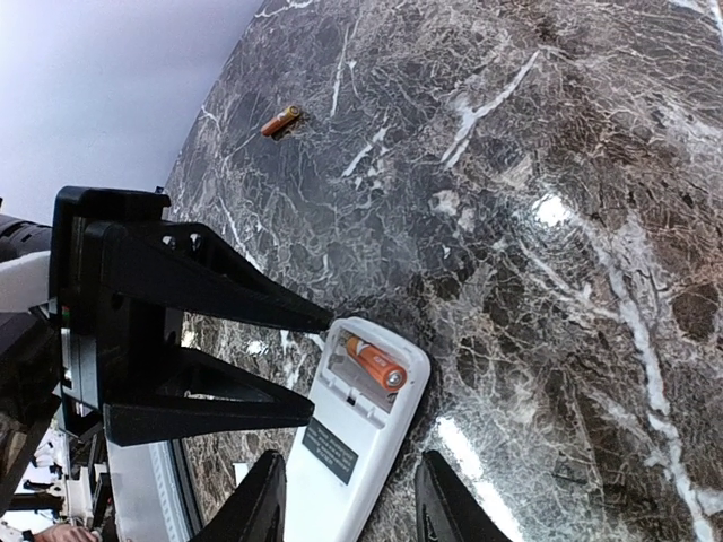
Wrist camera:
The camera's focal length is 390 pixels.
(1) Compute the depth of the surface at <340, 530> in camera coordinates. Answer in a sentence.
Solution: The surface at <340, 530> lies at roughly 5.8 inches from the camera.
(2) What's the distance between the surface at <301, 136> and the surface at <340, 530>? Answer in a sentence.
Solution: The segment joining the surface at <301, 136> and the surface at <340, 530> has a length of 9.9 inches.
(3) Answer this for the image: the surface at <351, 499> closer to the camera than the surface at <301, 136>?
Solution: yep
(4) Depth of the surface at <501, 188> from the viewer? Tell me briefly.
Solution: The surface at <501, 188> sits 5.8 inches from the camera.
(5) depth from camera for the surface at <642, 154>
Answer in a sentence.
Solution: The image puts the surface at <642, 154> at a depth of 4.1 inches.
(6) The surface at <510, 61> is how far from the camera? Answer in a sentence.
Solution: Relative to the camera, the surface at <510, 61> sits at a depth of 5.9 inches.
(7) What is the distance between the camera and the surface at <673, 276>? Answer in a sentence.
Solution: By my estimate, the surface at <673, 276> is 3.6 inches from the camera.
